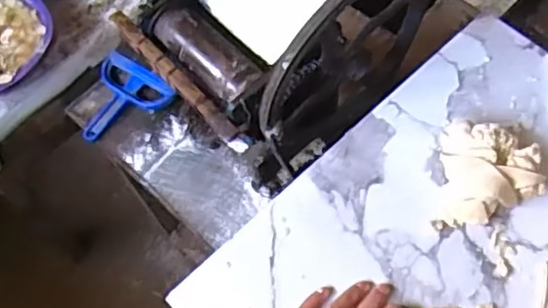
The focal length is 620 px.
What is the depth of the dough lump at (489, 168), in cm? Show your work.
Opposite edges: (441, 187), (545, 187)
Actual size ≈ 10.5 cm
Size in pixels = 545 − 441 = 104 px
Distance from the camera = focal length × actual size / size in pixels = 620 × 10.5 / 104 = 62.6 cm
